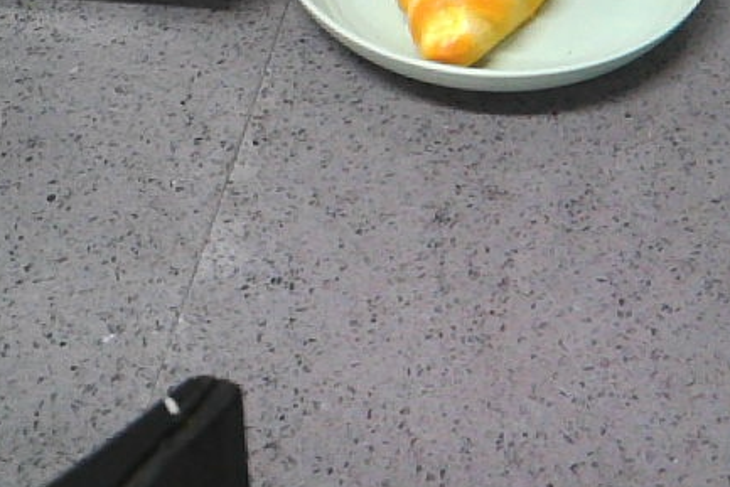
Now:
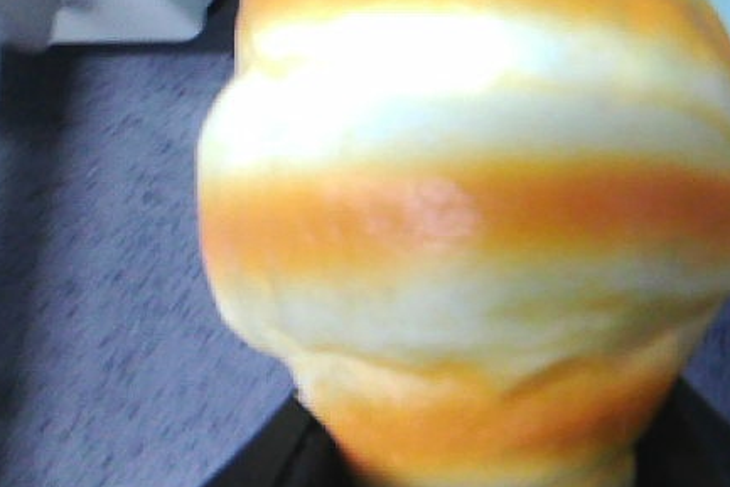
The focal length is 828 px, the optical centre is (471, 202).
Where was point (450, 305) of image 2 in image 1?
out of view
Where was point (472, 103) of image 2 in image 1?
out of view
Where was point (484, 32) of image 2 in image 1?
out of view
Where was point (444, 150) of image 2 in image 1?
out of view
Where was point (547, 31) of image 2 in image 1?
out of view
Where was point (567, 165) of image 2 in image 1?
out of view
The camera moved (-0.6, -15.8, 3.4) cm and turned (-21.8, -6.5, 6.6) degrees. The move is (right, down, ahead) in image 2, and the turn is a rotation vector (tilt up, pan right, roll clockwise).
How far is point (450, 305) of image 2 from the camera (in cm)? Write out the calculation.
Match in image 1: out of view, so can't triangulate
Estimated depth ≈ 7.3 cm
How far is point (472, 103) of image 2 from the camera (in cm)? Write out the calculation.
Match in image 1: out of view, so can't triangulate
Estimated depth ≈ 7.5 cm
